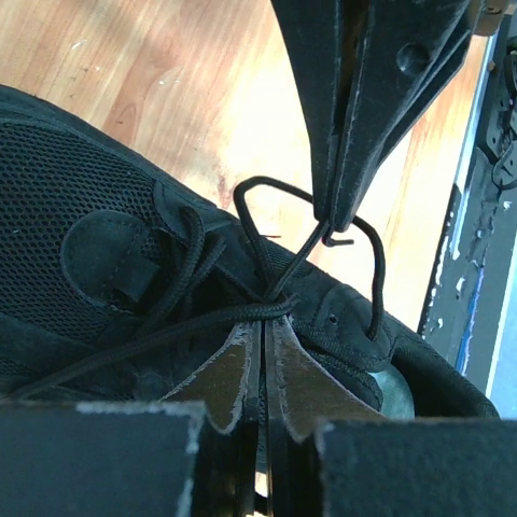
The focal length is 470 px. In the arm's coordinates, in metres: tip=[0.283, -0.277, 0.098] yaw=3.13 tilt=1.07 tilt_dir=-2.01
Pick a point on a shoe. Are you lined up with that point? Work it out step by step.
Shoe: pixel (64, 279)
Going straight down, the gripper lands at: (149, 303)
Gap right in the image ≈ -0.056 m
Gap up in the image ≈ 0.012 m
Image right, in the arm's axes = (cos(yaw), sin(yaw)) = (cos(3.13), sin(3.13)) = (-1.000, 0.012)
Image up, in the arm's axes = (-sin(yaw), cos(yaw)) = (-0.012, -1.000)
Move = gap right * image right + gap up * image up = -0.056 * (-1.000, 0.012) + 0.012 * (-0.012, -1.000) = (0.056, -0.013) m
Goal = tip + move = (0.283, -0.277) + (0.056, -0.013) = (0.339, -0.290) m
Length of the move = sqrt(0.056^2 + (-0.013)^2) = 0.057 m
Lined up (within 0.02 m)? 0.057 >= 0.02, so no
